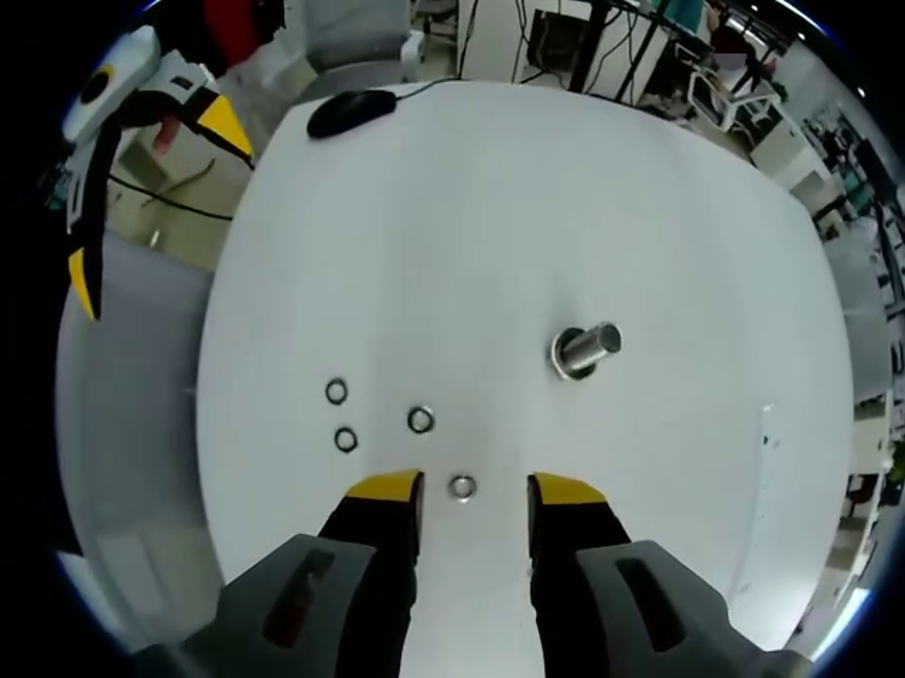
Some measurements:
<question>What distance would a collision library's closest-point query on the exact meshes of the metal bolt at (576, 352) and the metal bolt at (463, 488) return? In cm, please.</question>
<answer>9.0 cm</answer>
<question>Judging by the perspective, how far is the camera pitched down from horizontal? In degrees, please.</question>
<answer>76°</answer>
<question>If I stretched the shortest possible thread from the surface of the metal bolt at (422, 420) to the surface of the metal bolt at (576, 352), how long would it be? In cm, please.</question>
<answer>8.6 cm</answer>
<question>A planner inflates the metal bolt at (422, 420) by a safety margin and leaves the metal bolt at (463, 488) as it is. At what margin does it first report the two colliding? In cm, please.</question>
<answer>3.6 cm</answer>
